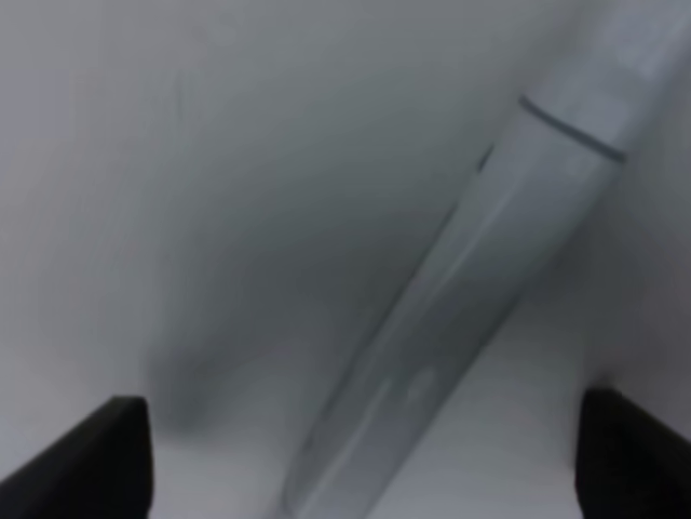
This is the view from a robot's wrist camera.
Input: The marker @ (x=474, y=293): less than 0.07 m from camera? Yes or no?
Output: no
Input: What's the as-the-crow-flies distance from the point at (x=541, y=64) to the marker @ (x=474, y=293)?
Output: 0.041 m
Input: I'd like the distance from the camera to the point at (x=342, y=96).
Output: 0.116 m
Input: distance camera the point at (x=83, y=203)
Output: 0.124 m
